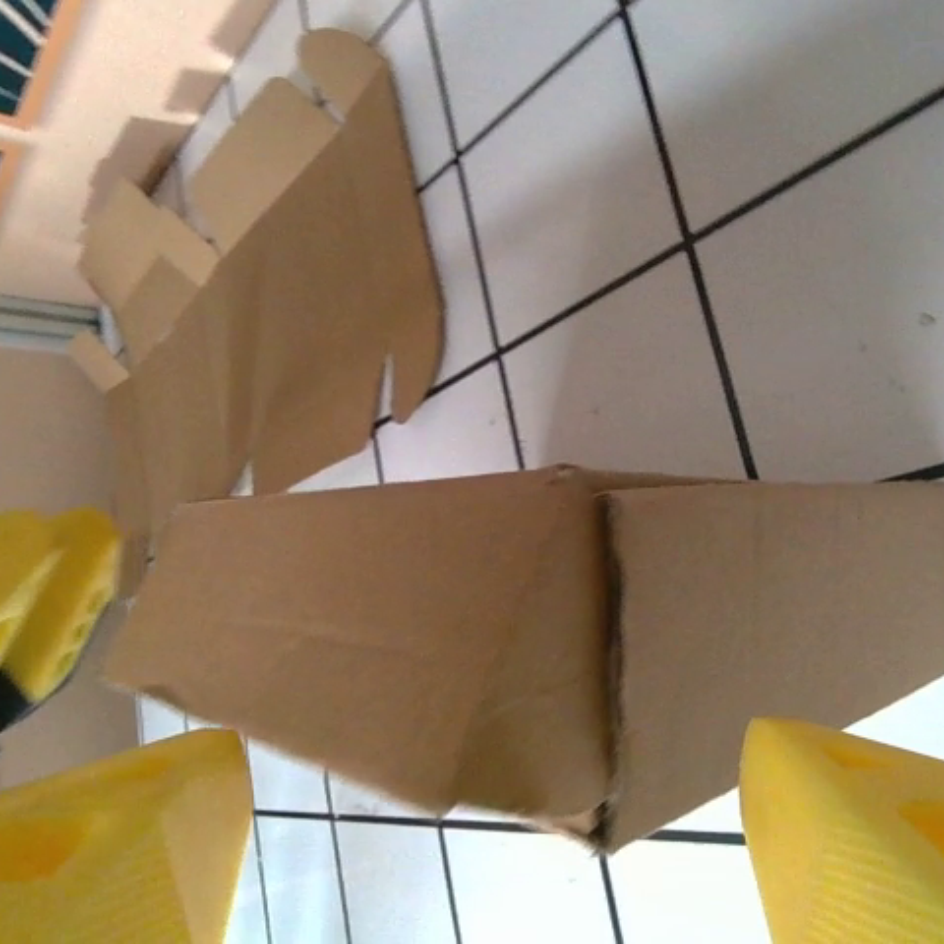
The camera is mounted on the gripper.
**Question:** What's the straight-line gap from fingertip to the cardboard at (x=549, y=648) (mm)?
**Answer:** 18

